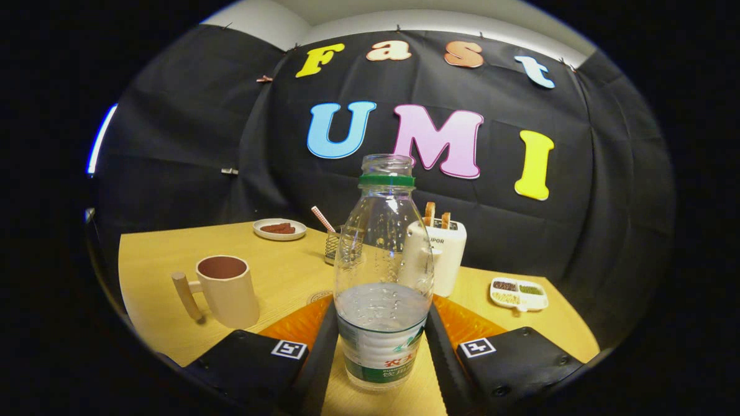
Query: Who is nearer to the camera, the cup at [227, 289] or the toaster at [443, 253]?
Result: The cup.
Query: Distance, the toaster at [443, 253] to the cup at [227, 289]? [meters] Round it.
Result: About 0.36 m.
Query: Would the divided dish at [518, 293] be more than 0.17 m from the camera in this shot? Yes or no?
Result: Yes.
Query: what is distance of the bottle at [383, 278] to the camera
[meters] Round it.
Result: About 0.10 m.
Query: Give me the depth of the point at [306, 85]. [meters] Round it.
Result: About 0.91 m.
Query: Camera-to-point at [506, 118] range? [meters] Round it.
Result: About 0.57 m.
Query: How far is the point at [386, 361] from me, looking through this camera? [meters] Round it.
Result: About 0.10 m.
